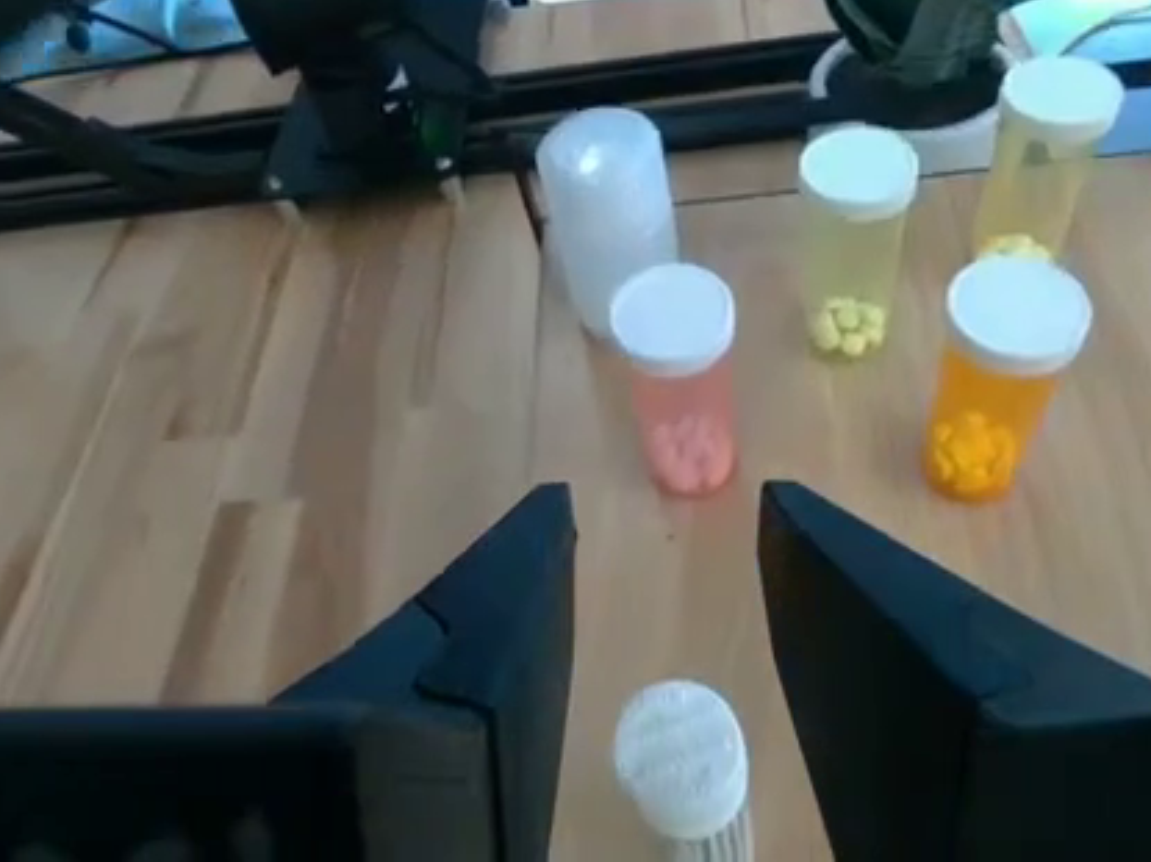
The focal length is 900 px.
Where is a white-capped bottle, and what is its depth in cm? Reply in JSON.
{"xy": [680, 758], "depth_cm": 12.8}
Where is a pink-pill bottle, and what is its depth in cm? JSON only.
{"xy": [675, 378], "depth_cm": 18.7}
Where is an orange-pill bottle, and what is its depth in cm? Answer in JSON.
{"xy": [999, 378], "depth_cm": 17.7}
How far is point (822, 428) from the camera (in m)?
0.241
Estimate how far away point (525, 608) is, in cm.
7.2
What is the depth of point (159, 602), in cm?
40.6
